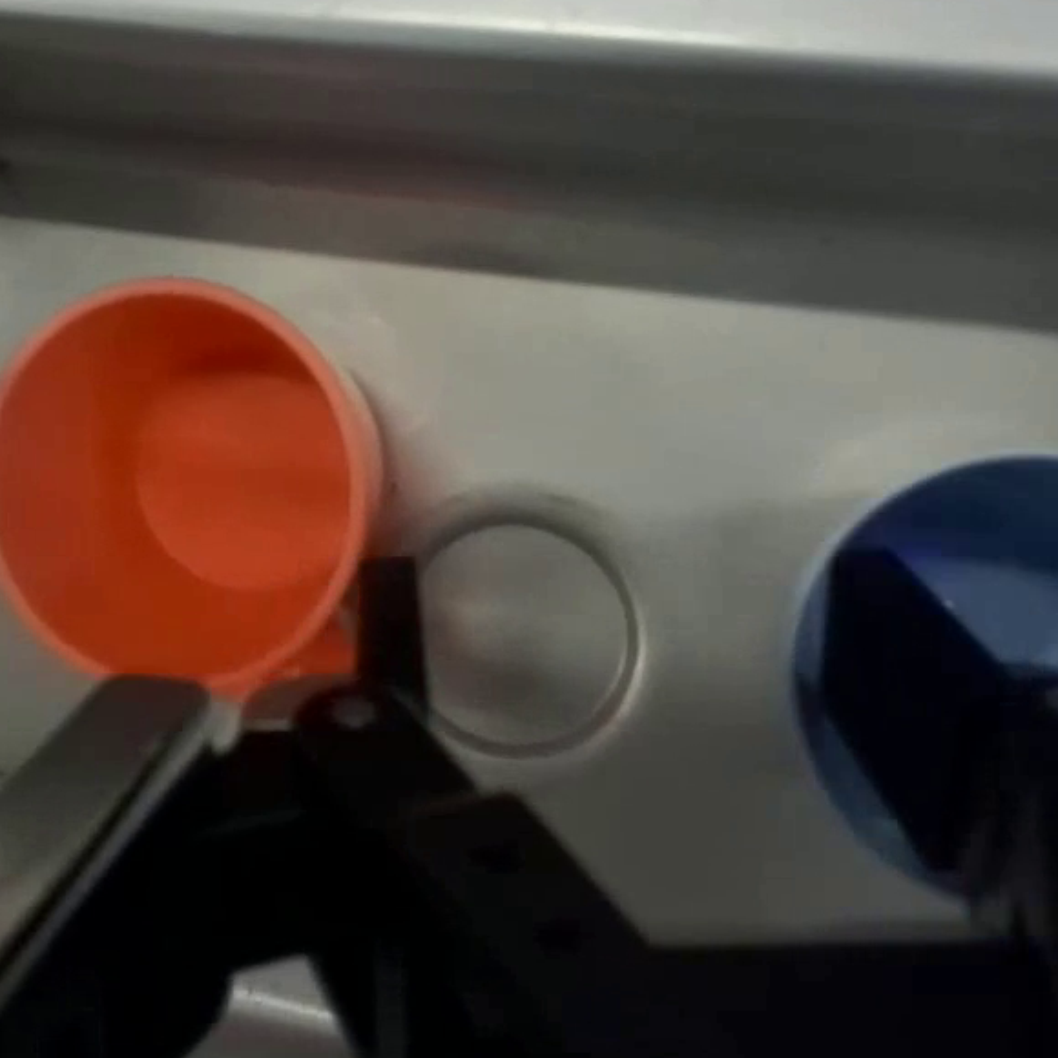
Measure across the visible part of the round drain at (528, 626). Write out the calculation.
Actual size ≈ 4.0 cm
Opposite edges: (519, 516), (540, 753)
Size in the image = √((540 − 519)² + (753 − 516)²) = 238 px
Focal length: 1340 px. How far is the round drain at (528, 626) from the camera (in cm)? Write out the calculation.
Distance from the camera = focal length × actual size / size in the image = 1340 × 4.0 / 238 = 22.5 cm
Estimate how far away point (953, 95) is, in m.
0.142
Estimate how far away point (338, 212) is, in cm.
22.4
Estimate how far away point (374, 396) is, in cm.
22.7
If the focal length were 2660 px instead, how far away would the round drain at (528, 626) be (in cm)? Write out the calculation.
Distance from the camera = focal length × actual size / size in the image = 2660 × 4.0 / 238 = 44.7 cm
